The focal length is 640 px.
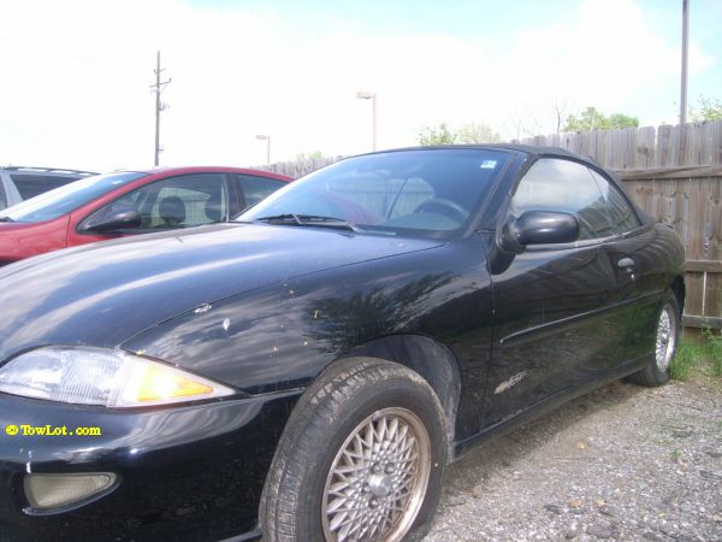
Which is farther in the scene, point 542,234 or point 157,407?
point 542,234

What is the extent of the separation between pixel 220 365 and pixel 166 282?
39 centimetres

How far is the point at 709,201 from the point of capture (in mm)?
5621

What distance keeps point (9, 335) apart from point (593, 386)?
2692 millimetres

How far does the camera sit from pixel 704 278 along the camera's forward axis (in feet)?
18.6

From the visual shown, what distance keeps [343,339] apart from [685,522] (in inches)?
65.7

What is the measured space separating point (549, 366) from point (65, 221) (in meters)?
3.20

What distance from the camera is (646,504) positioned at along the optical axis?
269 centimetres

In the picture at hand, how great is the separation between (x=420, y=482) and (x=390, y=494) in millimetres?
169

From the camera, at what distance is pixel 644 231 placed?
3.89 m

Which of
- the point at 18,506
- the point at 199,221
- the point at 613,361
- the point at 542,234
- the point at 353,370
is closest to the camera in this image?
the point at 18,506

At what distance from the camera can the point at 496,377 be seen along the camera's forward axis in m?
2.55

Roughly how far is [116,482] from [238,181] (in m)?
4.00

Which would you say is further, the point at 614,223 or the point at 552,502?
the point at 614,223

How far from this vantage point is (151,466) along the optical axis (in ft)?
5.11

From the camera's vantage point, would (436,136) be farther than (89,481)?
Yes

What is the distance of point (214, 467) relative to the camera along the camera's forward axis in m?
1.65

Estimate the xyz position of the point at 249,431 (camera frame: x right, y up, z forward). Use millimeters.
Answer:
(-298, -430, 1710)

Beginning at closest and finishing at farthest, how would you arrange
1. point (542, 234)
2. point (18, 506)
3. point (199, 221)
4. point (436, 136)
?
1. point (18, 506)
2. point (542, 234)
3. point (199, 221)
4. point (436, 136)

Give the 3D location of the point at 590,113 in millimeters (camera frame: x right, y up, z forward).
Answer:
(12423, 8510, 34625)

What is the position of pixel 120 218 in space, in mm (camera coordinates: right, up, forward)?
(-1515, 330, 4031)

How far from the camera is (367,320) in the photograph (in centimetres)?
203

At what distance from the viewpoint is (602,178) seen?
3.86 metres
